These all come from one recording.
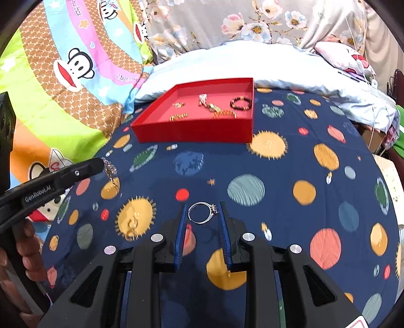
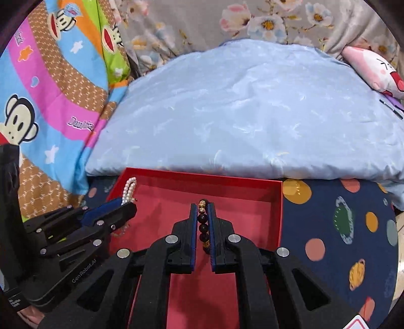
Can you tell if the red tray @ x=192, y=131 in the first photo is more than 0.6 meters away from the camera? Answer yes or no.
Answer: No
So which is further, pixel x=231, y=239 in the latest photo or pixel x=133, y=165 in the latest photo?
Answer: Pixel x=133, y=165 in the latest photo
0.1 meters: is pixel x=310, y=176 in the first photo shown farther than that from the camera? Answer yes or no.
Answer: Yes
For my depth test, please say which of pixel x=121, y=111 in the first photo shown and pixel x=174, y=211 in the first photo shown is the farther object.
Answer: Pixel x=121, y=111 in the first photo shown
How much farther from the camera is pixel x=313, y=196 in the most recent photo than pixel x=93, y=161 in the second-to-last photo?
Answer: 0.041 meters
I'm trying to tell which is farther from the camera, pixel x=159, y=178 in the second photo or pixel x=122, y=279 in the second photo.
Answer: Pixel x=159, y=178 in the second photo
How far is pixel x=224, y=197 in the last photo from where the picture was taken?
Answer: 0.216 meters
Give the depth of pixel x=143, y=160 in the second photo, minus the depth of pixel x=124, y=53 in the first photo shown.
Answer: -0.315 meters
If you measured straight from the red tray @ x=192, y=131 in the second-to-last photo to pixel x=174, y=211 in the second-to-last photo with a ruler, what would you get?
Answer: 0.139 meters
